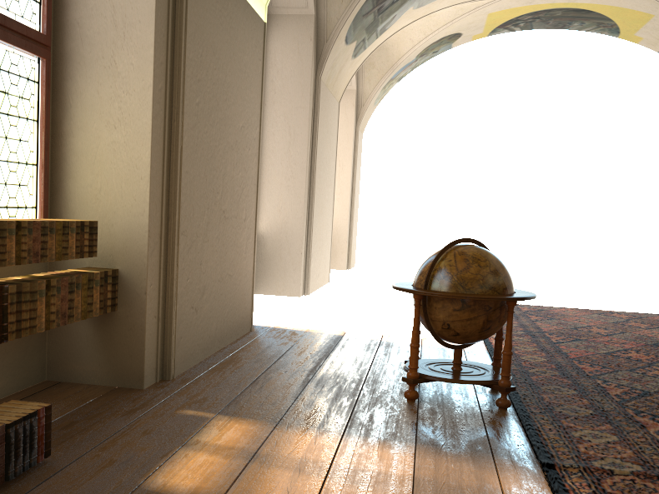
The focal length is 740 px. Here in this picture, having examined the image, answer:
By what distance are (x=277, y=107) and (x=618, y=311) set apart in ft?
25.0

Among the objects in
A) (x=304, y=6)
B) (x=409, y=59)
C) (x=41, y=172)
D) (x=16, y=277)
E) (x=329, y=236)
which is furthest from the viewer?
(x=409, y=59)

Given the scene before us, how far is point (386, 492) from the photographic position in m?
4.22

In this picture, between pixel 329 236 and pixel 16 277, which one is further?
pixel 329 236

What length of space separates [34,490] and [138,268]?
2.59 metres

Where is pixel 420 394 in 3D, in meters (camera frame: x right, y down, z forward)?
(0.83, 1.34, 6.70)

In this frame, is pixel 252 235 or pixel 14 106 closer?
pixel 14 106

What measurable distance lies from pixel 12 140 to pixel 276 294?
8.73 m

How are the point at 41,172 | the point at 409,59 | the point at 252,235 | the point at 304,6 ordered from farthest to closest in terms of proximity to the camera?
the point at 409,59 > the point at 304,6 > the point at 252,235 > the point at 41,172

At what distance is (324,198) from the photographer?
1586cm

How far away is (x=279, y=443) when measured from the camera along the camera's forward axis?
5.00 m

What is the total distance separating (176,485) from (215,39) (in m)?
4.85

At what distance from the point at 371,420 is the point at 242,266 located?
381 cm

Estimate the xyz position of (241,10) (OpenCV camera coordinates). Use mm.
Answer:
(-990, -2650, 8436)

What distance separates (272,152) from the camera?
14.0 m

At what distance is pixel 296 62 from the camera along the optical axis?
1392 cm

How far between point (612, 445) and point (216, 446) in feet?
9.37

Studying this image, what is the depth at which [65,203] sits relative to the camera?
6302 mm

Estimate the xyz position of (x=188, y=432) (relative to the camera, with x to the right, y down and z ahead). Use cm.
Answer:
(-100, 131, 511)

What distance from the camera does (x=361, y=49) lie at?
16585 millimetres

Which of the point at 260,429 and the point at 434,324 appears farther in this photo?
the point at 434,324

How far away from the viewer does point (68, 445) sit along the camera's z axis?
4687 mm

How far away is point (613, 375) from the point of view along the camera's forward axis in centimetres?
800
